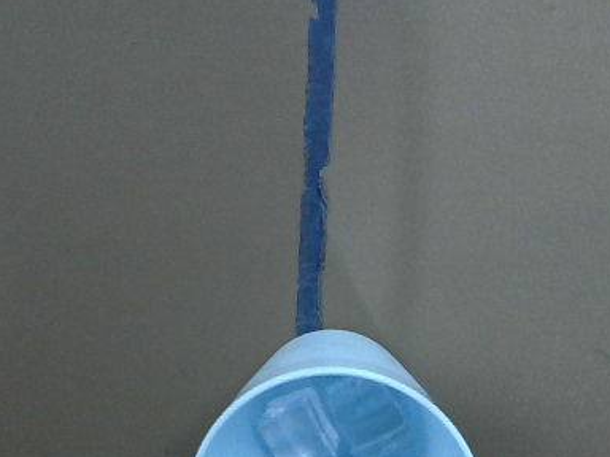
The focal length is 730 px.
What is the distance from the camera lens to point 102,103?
0.27 meters

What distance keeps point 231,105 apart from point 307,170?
37 millimetres

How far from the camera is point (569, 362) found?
0.27m

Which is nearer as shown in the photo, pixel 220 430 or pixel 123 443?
pixel 220 430

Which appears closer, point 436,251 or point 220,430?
point 220,430

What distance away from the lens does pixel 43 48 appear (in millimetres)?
266

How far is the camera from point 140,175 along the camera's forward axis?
27.0 centimetres

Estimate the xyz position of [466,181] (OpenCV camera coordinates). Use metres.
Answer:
(0.058, -0.017, 0.265)

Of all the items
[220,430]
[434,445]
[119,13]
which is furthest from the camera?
[119,13]

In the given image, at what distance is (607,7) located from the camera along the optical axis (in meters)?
0.26

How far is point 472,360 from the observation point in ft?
0.89

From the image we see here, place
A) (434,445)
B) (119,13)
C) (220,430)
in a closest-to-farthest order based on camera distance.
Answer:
(220,430)
(434,445)
(119,13)

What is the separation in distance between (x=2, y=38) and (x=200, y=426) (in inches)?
6.41

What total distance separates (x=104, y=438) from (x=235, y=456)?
0.237 feet

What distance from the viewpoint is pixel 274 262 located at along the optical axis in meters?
0.27

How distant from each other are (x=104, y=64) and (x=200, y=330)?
105 mm

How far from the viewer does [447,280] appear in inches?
10.58

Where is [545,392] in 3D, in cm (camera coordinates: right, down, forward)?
(8.7, 5.9, 27.1)

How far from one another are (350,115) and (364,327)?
0.256 feet

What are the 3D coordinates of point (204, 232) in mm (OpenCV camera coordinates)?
(-37, 1, 271)

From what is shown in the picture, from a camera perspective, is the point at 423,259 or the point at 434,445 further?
the point at 423,259

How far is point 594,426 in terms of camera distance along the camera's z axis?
27.2cm

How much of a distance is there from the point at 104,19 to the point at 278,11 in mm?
64
